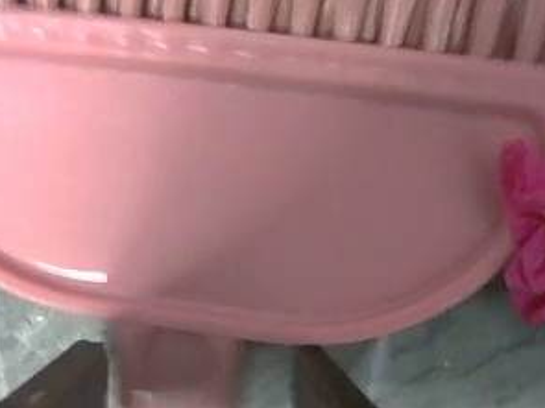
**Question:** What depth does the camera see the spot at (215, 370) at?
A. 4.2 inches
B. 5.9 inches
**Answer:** B

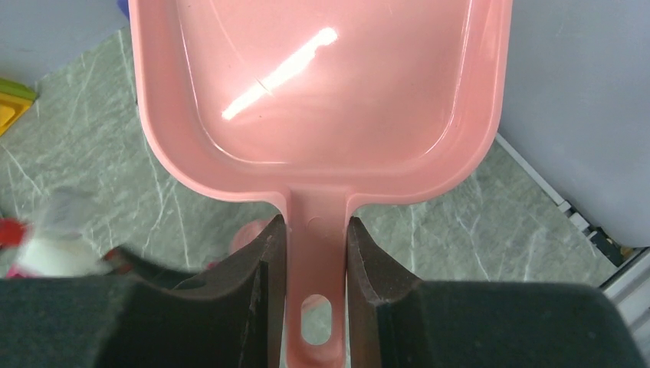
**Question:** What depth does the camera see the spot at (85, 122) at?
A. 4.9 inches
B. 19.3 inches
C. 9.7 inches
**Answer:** B

